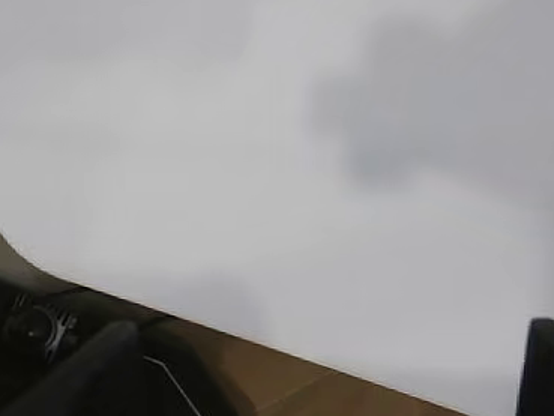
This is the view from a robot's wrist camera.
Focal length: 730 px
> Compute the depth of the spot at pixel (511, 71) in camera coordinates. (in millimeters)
323 millimeters, roughly.
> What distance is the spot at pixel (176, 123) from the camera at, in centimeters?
About 32.1 centimeters from the camera.
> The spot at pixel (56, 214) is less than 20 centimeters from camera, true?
no
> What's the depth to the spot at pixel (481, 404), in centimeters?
The depth is 30.2 centimeters.
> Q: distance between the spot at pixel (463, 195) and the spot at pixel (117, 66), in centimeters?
~15.9 centimeters
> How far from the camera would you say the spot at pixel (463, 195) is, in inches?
I'd estimate 12.4 inches.
